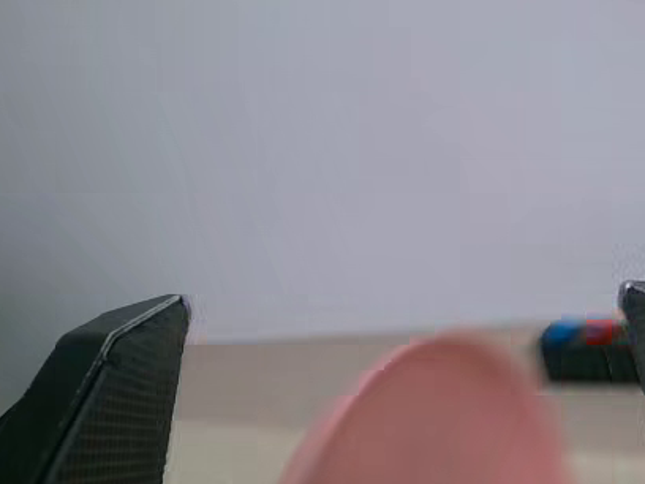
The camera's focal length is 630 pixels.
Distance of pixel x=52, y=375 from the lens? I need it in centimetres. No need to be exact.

7 centimetres

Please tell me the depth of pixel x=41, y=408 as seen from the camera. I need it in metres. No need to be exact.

0.06 metres

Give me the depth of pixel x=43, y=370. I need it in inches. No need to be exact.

3 inches

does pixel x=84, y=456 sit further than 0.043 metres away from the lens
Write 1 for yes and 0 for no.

1

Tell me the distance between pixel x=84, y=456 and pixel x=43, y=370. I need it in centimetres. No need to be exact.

1 centimetre

